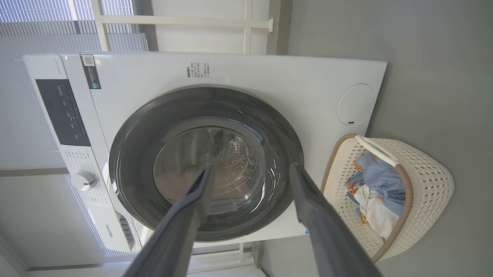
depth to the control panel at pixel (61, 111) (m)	0.38
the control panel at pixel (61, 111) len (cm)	14
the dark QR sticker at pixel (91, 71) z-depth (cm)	36
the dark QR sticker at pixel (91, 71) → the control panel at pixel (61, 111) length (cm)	11
